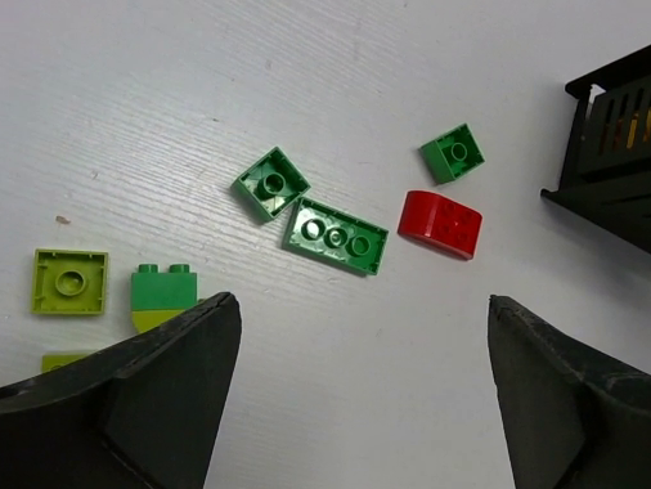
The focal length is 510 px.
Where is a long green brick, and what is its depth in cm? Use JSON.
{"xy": [336, 236], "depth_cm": 33.0}
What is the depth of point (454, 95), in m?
0.39
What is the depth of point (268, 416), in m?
0.31
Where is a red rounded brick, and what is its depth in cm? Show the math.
Position in the image: (440, 223)
Edges: (402, 208), (477, 236)
Size in the image = √((477 - 402)² + (236 - 208)²) = 80 px
Actual size ≈ 5.8 cm
Depth = focal length × actual size / size in the image = 510 × 5.8 / 80 = 37.0 cm
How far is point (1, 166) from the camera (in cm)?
25.9
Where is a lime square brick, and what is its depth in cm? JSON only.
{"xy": [68, 281], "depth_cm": 25.5}
